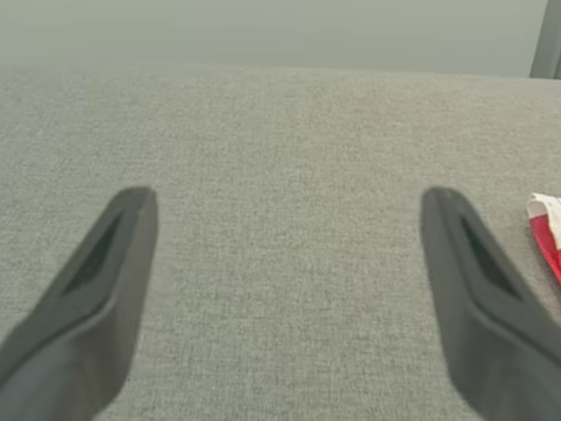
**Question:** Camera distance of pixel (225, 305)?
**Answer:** about 28.4 centimetres

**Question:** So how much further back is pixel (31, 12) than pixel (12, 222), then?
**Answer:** about 45.1 centimetres

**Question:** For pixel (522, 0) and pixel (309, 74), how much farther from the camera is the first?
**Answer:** about 26.5 centimetres

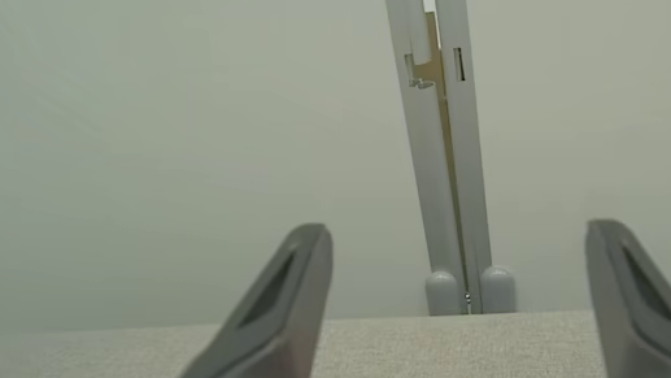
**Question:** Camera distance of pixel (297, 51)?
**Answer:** about 68.5 centimetres

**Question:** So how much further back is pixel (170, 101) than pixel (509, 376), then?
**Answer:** about 36.8 centimetres

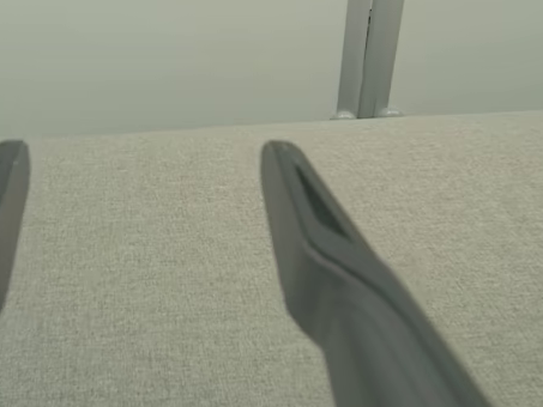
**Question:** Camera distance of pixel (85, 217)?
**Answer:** about 37.1 centimetres

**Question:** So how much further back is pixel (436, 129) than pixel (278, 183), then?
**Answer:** about 41.9 centimetres

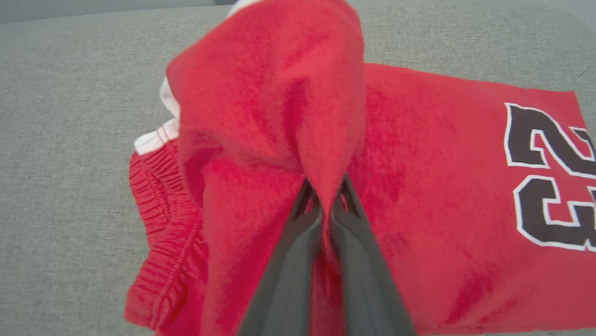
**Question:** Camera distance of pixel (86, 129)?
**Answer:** about 21.8 centimetres

